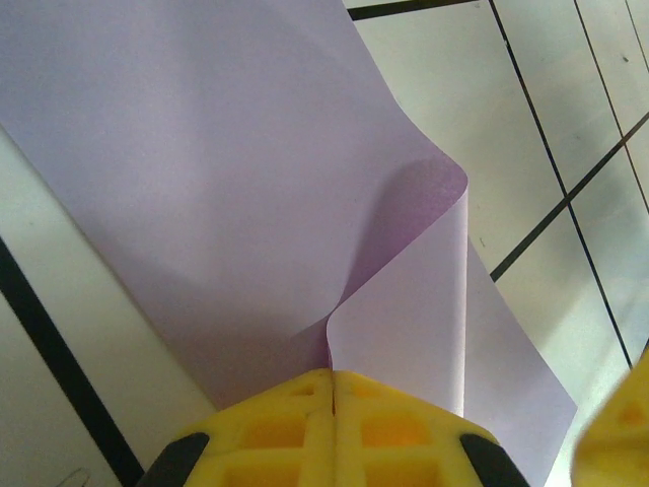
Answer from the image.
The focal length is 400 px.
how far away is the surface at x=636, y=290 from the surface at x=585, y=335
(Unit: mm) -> 72 mm
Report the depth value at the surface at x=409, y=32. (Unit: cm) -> 13.9 cm
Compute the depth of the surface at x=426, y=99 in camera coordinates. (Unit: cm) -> 13.9 cm
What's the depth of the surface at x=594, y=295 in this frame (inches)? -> 7.5 in
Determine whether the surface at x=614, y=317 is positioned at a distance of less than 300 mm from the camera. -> Yes
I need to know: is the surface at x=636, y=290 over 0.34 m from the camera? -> No
